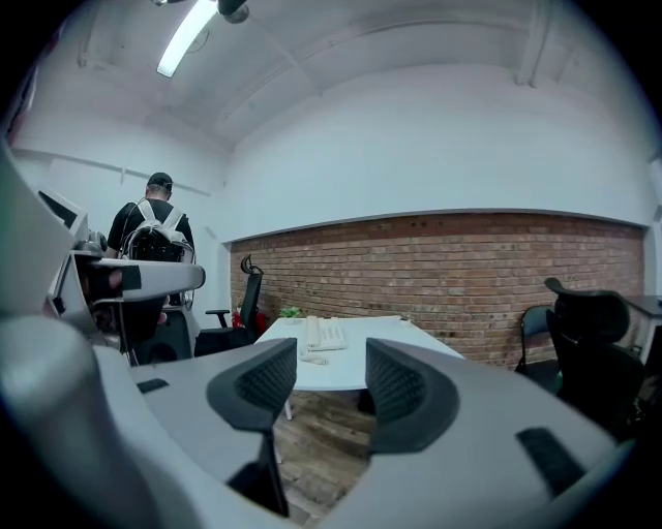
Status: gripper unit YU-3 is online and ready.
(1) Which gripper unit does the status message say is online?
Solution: Unit YU-3
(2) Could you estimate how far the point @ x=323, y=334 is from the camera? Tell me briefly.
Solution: Roughly 625 mm.
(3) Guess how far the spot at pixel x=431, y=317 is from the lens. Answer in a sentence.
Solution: It's roughly 918 mm from the lens.
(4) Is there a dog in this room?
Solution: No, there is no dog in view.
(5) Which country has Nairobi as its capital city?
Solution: Nairobi is the capital of Kenya.
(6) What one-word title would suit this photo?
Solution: Workspace
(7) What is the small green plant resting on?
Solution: The small green plant is on the white table.
